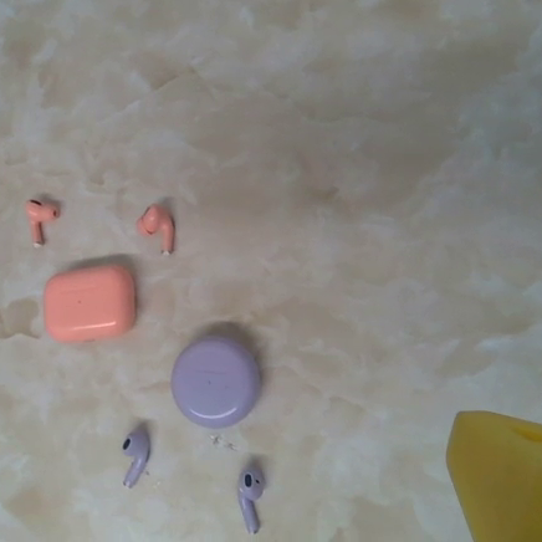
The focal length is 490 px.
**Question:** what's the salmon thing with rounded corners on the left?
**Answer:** an earbud case

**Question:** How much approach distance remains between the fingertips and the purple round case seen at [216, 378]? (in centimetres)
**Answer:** 13.6 cm.

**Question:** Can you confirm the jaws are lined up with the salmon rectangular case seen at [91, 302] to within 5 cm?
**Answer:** No.

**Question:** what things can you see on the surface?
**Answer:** two cases and four earbuds

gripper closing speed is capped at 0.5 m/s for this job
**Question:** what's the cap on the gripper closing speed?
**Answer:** 0.5 m/s

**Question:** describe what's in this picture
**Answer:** two pairs of wireless earbuds, one salmon and one purple, lie near their matching cases on a beige marbled surface, with a yellow gripper part at the lower right edge.

